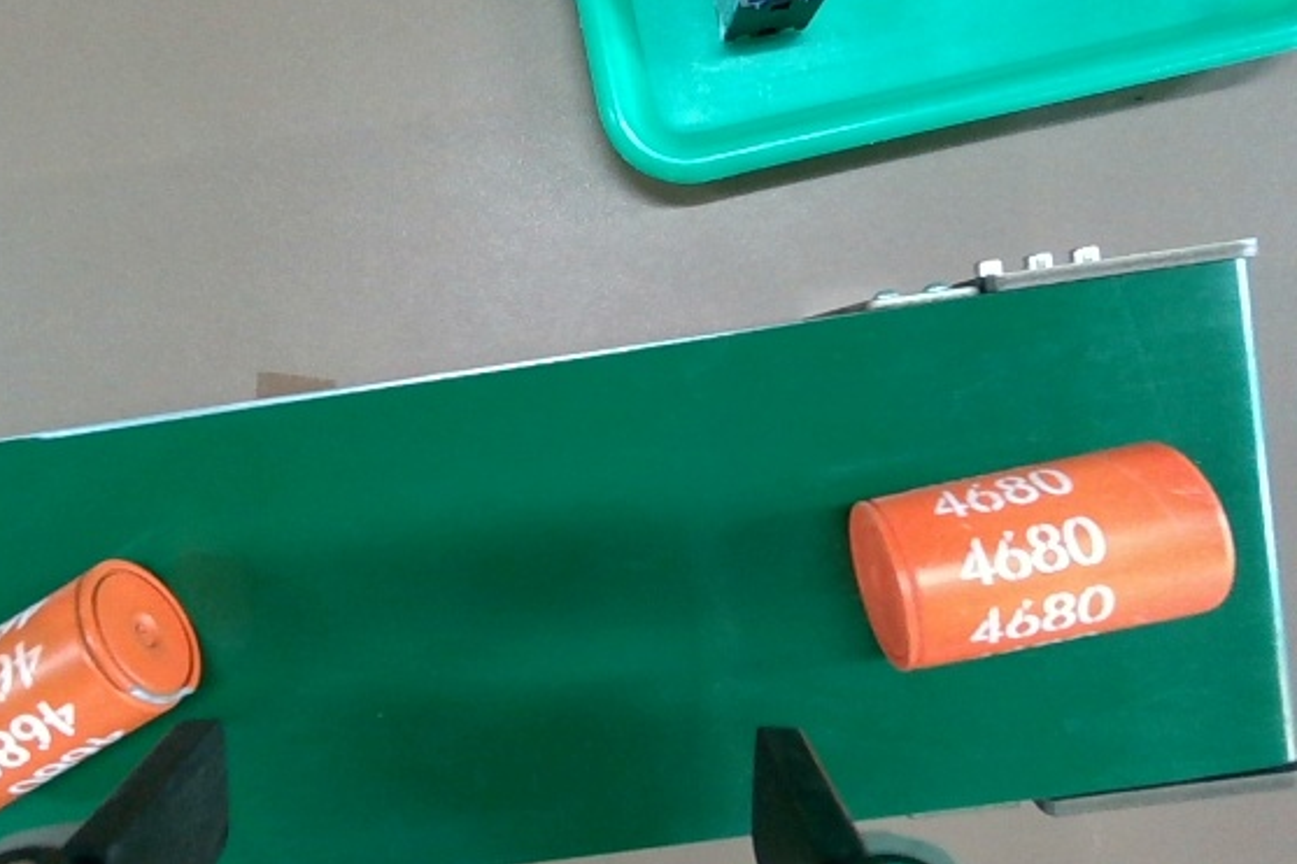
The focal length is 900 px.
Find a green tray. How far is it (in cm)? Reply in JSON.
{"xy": [508, 606], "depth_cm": 26.2}
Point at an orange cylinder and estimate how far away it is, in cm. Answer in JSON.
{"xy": [98, 657], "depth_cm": 23.6}
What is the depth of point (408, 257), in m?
0.330
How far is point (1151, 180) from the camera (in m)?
0.320
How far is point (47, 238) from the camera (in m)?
0.333
